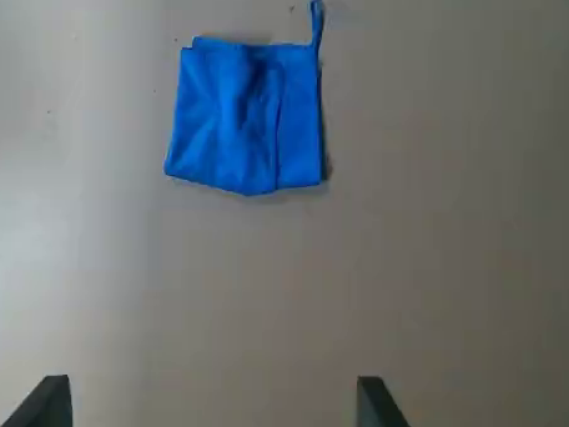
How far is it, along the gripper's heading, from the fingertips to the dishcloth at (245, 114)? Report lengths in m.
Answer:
Around 0.352 m forward.
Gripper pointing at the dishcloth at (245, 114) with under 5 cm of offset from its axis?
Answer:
no
